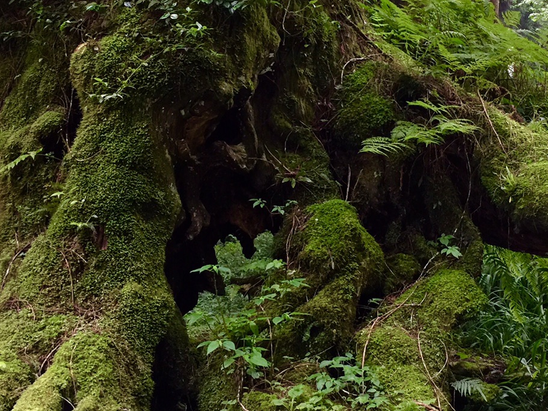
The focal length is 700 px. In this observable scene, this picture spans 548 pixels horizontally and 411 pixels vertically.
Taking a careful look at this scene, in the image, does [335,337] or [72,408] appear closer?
[72,408]

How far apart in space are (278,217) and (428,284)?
85 cm

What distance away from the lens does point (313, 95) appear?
153 inches

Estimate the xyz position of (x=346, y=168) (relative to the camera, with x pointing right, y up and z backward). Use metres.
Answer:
(0.40, 0.20, -3.79)

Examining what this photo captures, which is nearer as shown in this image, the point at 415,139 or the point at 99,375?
the point at 99,375

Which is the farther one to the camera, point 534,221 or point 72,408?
point 534,221

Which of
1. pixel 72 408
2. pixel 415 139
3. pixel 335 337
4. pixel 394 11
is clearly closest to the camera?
pixel 72 408

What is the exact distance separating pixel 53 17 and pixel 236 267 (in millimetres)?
1545

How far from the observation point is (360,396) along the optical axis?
2710 mm

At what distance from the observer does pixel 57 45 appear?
11.6ft

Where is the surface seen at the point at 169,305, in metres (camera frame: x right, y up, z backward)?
(-0.42, -0.40, -3.02)

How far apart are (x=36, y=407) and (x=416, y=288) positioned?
1.71 m

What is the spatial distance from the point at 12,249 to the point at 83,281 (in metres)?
0.42

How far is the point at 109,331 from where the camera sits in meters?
2.80

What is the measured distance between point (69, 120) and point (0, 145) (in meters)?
0.32

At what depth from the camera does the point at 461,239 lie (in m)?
3.60

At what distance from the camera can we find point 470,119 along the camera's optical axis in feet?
12.2

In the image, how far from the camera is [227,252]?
639 centimetres

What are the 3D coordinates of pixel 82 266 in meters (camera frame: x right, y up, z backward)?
(-0.77, -0.24, -3.00)

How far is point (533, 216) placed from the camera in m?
3.32

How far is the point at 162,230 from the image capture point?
315 centimetres

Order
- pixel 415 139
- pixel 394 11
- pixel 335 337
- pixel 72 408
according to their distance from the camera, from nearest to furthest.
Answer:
1. pixel 72 408
2. pixel 335 337
3. pixel 415 139
4. pixel 394 11

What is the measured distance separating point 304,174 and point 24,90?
1418 millimetres
